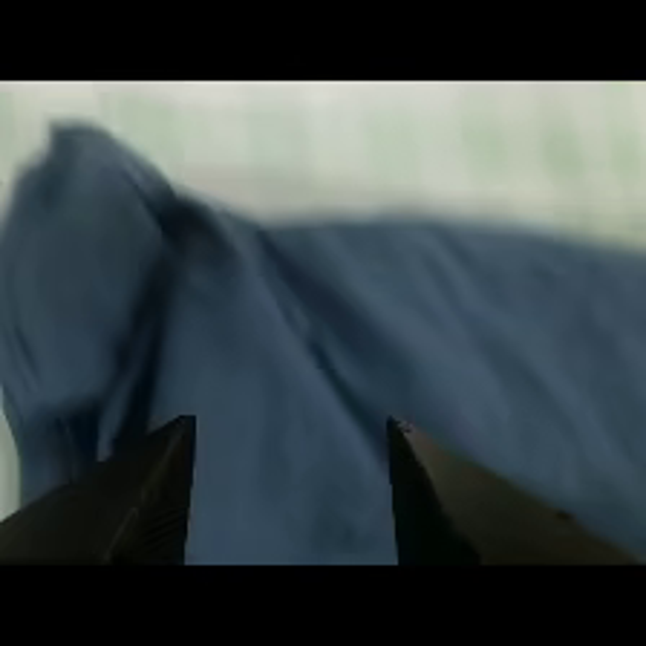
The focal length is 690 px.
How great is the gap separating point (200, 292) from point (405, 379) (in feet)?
0.423

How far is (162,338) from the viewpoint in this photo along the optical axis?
0.328 meters

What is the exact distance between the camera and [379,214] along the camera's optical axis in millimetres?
406

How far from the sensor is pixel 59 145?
32.1 centimetres

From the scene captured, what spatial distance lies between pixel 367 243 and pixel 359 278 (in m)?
0.023

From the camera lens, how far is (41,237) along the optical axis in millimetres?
309

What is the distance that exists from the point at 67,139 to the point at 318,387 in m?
0.173

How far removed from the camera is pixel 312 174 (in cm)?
39.4

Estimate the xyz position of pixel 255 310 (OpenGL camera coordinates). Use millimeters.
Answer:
(-23, 12, -353)

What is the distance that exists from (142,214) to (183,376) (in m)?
0.080

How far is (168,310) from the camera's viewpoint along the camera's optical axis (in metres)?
0.332

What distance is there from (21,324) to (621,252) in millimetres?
414

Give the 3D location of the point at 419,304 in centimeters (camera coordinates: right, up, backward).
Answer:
(7.0, 1.8, -40.8)

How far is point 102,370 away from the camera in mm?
313

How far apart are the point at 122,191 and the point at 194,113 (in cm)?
6.7

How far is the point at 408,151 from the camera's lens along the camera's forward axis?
431mm

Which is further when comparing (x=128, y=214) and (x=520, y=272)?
(x=520, y=272)

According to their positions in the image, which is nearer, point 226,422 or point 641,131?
point 226,422

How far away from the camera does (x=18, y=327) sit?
300mm

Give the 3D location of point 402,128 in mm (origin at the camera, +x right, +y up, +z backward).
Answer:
(63, 129, -432)

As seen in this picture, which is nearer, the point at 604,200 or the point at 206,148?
the point at 206,148
